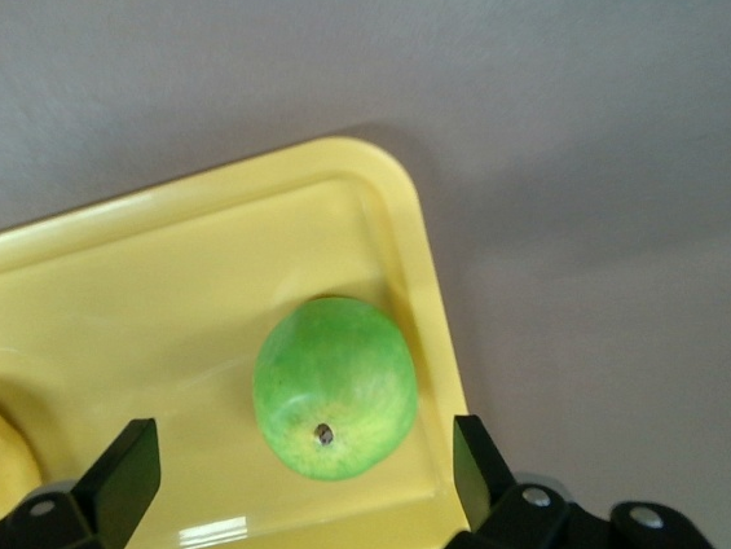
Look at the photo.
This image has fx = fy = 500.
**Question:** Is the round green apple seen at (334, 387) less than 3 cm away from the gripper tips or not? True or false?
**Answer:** False.

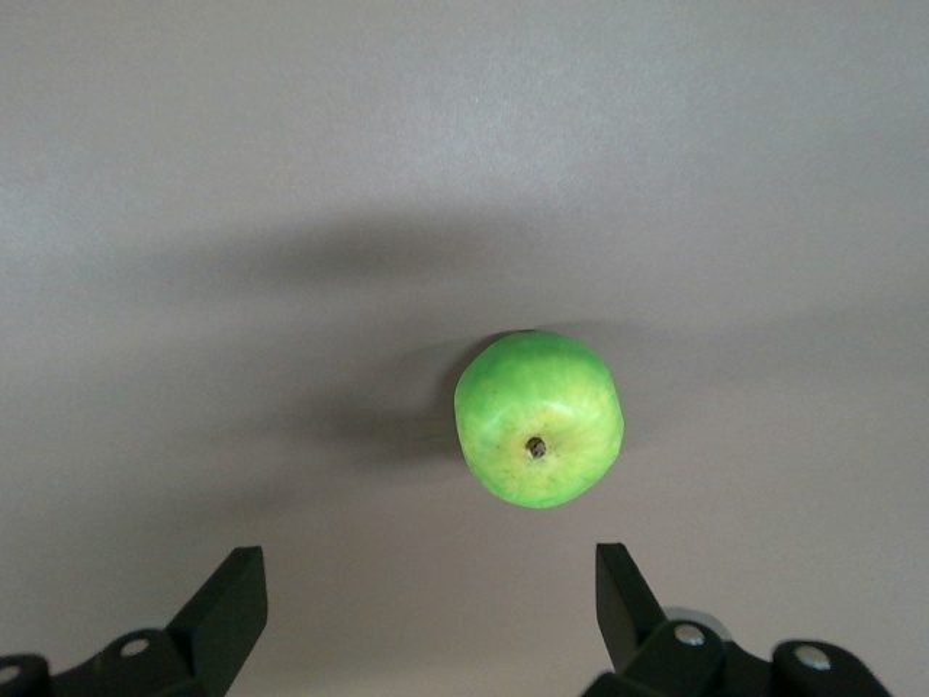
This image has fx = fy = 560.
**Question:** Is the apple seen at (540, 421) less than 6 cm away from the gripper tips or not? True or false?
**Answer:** False.

